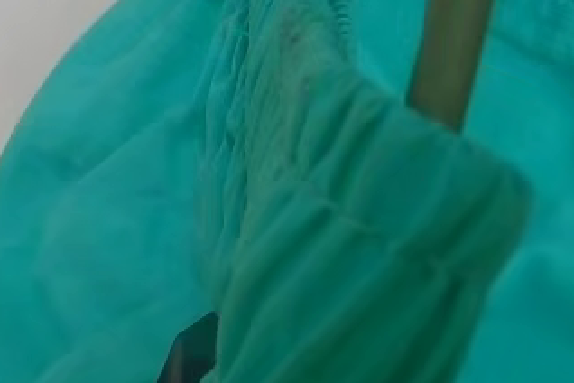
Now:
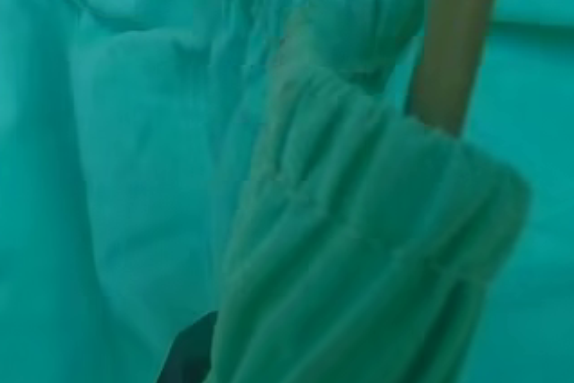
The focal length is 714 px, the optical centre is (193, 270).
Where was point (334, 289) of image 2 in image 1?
moved
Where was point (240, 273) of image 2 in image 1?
moved
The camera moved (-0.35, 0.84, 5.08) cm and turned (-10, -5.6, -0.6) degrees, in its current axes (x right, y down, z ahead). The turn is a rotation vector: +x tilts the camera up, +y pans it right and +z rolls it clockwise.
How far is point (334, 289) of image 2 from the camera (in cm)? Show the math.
Match in image 1: it moved, so can't triangulate
Depth by eye ≈ 5.9 cm
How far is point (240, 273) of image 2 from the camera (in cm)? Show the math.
Match in image 1: it moved, so can't triangulate
Depth by eye ≈ 6.3 cm
